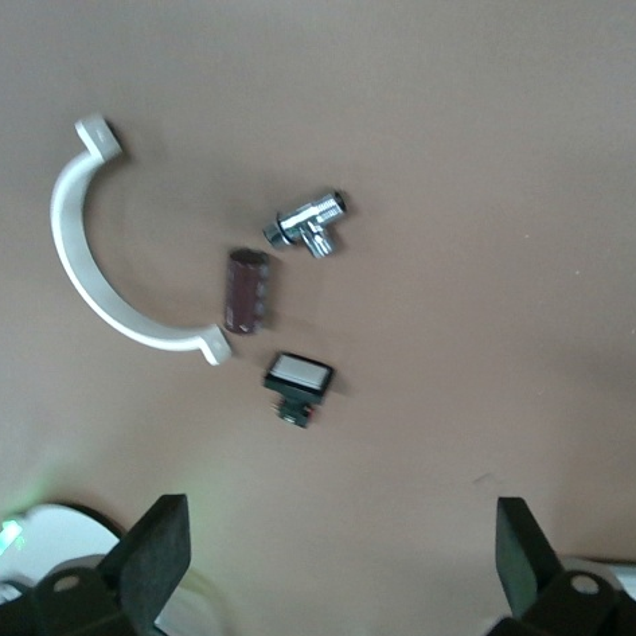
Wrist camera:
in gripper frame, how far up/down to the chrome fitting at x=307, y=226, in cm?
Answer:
up: 11.5 centimeters
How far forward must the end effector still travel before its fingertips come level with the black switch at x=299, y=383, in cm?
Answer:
24.2 centimeters
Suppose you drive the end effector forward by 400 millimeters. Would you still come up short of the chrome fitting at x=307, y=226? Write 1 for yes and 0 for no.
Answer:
0
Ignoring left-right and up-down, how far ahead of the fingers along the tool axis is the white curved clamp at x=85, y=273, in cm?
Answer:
26.4 centimeters
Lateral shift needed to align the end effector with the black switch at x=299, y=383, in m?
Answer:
left: 0.049 meters
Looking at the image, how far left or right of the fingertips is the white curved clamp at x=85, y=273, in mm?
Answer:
left: 226 millimeters
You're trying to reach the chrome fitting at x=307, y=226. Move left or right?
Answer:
left
